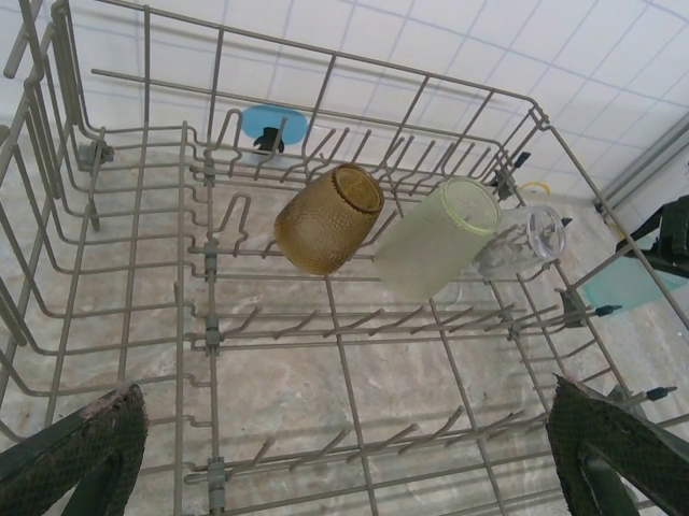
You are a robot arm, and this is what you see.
- Counting the pale green translucent tumbler near [436, 241] and the amber translucent tumbler near [324, 225], how many lie further left in the image than the amber translucent tumbler near [324, 225]: none or one?
- none
- If I put my fingers on the left side of the amber translucent tumbler near [324, 225], from the camera's view, are they between the amber translucent tumbler near [324, 225] and the pale green translucent tumbler near [436, 241]?
- no
